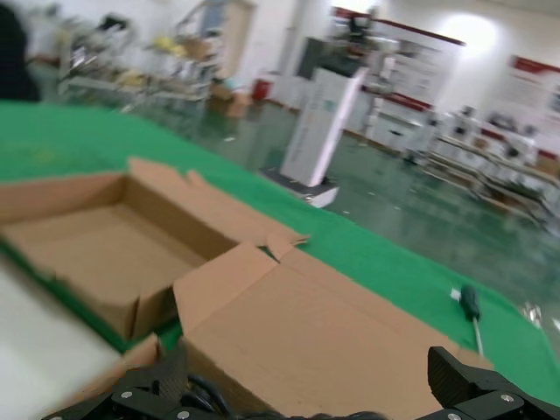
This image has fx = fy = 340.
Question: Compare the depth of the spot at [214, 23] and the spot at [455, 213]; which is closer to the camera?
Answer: the spot at [455, 213]

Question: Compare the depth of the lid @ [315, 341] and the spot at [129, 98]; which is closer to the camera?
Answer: the lid @ [315, 341]

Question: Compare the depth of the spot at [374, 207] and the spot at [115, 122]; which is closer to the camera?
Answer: the spot at [115, 122]

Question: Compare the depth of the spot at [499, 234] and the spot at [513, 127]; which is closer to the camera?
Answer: the spot at [499, 234]

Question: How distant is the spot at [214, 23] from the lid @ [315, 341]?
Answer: 681 centimeters

